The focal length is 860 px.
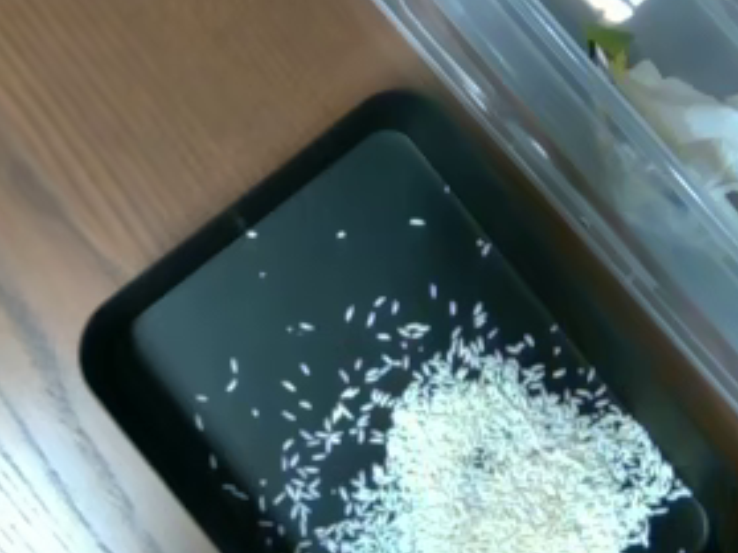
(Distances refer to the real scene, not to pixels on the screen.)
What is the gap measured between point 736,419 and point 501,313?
12.5 centimetres

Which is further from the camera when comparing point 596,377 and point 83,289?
point 596,377

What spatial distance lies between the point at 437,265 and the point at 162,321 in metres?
0.128

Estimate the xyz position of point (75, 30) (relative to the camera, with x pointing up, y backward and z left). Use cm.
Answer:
(11.4, -38.7, 13.6)

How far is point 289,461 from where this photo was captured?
390 mm

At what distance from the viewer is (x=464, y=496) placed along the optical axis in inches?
15.69

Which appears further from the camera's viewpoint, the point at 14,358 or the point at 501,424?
the point at 501,424

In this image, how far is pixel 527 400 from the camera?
0.405m

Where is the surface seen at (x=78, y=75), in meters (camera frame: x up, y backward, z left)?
(0.092, -0.386, 0.134)

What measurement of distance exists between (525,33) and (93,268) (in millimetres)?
213

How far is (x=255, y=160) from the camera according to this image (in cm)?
39.5

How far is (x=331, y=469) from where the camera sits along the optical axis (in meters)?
0.392

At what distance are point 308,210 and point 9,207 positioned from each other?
135 millimetres

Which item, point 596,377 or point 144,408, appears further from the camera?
point 596,377

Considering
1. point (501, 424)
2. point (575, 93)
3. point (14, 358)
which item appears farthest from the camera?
point (501, 424)

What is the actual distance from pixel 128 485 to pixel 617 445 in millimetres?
225

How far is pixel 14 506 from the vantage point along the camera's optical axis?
0.376 metres

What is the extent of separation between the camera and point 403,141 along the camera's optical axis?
0.403 metres

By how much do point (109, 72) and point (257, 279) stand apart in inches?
4.62

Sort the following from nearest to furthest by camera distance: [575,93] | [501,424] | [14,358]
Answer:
[575,93] < [14,358] < [501,424]

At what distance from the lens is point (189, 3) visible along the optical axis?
0.394 m

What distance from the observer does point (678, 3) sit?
1.374 feet

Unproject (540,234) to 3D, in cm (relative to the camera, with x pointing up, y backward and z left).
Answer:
(2.0, -40.9, -8.1)
